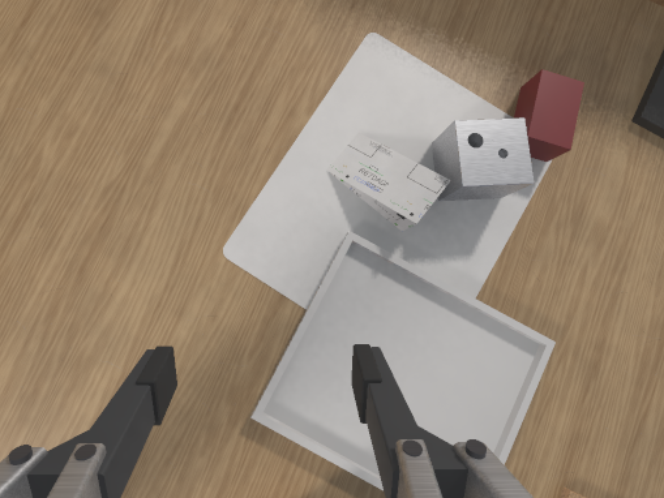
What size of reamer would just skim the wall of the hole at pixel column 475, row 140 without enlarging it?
Around 1.6 centimetres
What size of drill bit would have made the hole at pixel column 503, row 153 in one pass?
Around 1.0 centimetres
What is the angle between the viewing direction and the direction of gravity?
Around 11°
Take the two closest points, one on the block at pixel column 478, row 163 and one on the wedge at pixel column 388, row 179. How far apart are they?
Around 0.4 centimetres
